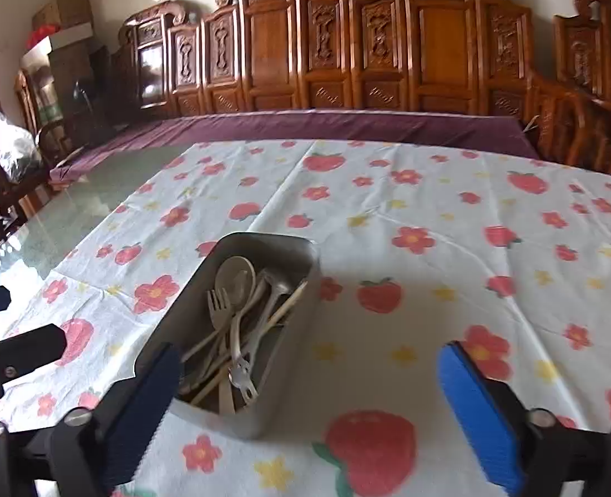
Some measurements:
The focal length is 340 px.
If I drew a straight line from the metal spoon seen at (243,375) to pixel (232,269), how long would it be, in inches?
Roughly 5.2 in
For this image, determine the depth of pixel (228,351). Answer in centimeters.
Roughly 32.1 cm
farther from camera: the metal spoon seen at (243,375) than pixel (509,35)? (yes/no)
No
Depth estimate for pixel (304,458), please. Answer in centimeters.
Roughly 23.8 cm
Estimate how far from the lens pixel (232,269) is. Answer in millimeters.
Roughly 379 mm
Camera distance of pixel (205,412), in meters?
Roughly 0.226 m
